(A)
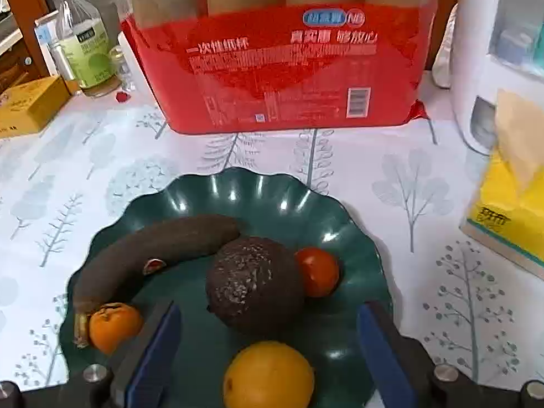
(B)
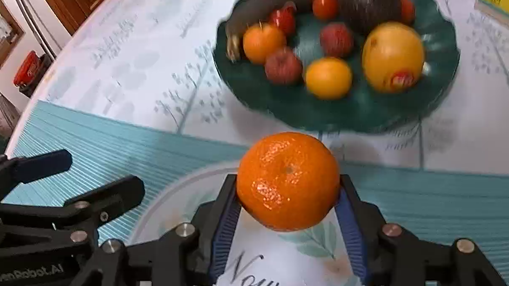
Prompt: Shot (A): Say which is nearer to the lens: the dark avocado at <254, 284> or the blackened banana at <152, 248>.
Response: The dark avocado is in front.

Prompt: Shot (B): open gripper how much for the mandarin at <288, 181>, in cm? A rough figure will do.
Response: Probably around 4 cm.

